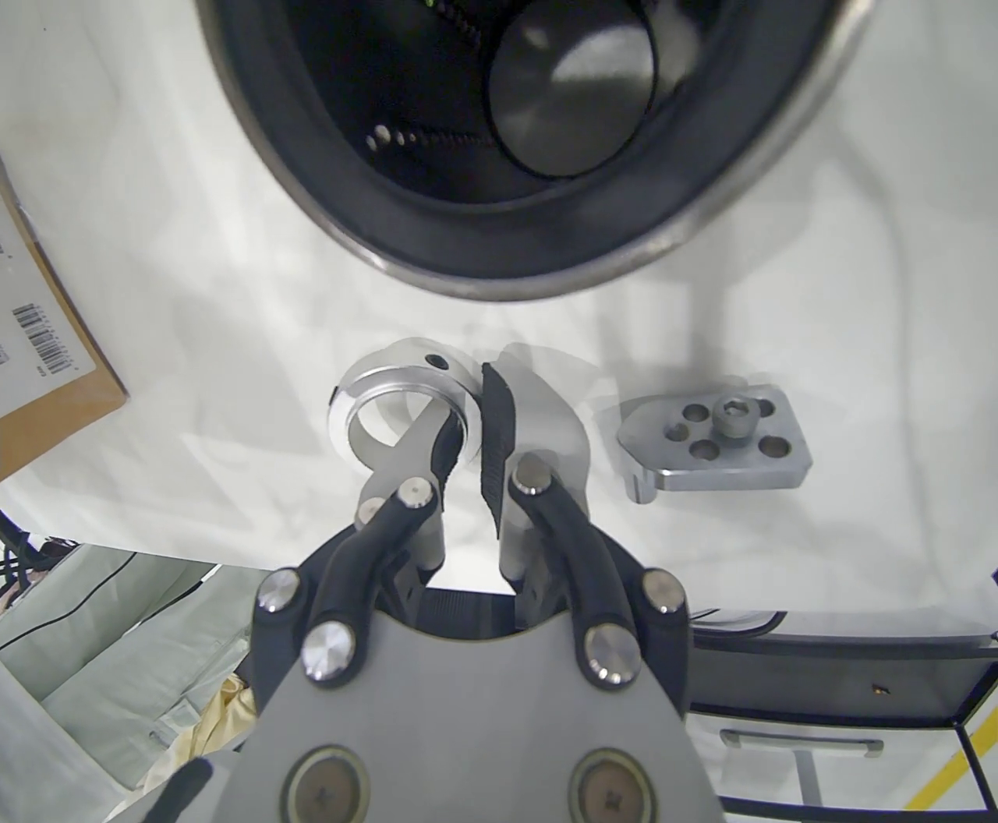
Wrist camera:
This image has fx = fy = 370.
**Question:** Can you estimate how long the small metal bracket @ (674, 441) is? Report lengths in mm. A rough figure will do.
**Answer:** about 41 millimeters

